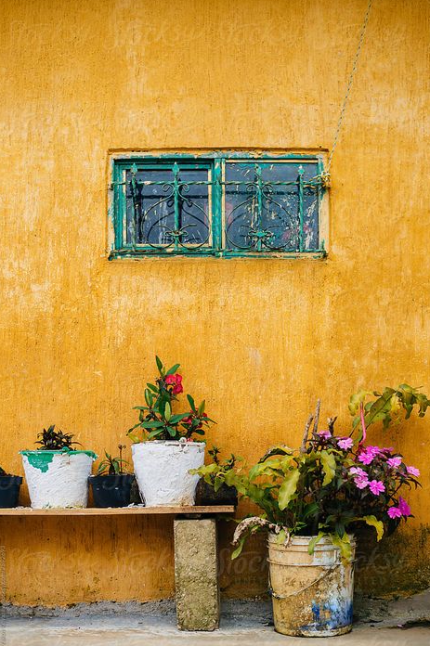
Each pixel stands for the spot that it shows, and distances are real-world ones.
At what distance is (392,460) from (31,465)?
191 cm

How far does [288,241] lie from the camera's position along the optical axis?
5117 mm

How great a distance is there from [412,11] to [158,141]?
1.71 m

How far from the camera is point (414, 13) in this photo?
5.19 metres

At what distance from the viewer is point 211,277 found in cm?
506

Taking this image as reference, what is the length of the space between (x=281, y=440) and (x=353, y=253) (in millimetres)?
1160

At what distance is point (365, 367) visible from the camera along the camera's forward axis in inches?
197

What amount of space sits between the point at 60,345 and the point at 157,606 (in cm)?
157

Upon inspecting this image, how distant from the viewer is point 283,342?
5.02m

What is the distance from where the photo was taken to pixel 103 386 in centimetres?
500

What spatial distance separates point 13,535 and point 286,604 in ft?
5.35

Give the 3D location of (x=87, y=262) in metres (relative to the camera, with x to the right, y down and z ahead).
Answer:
(-0.74, -0.35, 5.08)

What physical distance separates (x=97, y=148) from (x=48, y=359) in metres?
1.27

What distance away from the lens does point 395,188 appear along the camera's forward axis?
5105mm

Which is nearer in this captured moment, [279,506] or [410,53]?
[279,506]

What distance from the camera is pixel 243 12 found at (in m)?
5.19

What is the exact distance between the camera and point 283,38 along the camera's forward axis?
17.0ft

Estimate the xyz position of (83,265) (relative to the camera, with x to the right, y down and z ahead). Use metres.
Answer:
(-0.77, -0.33, 5.08)

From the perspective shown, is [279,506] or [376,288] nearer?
[279,506]

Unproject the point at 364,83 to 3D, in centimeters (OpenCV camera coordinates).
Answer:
(88, -141, 516)
